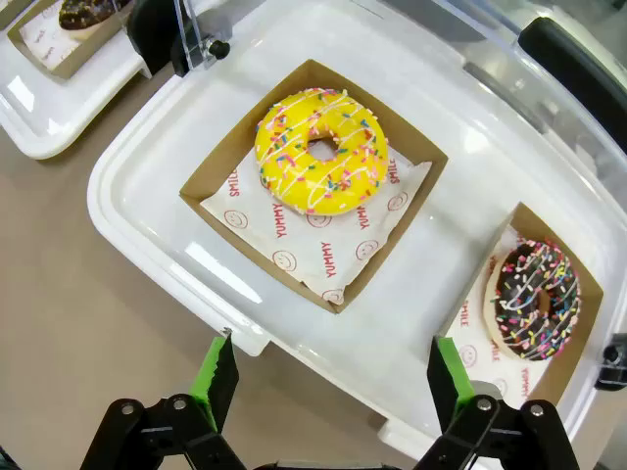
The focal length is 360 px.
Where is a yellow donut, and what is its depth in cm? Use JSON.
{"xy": [331, 186], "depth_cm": 22.5}
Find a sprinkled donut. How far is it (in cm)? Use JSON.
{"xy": [532, 305], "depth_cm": 22.1}
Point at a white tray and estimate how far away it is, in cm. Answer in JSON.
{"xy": [368, 348], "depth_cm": 24.0}
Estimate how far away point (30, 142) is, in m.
0.222
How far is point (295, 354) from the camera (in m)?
0.220
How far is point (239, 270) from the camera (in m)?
0.237
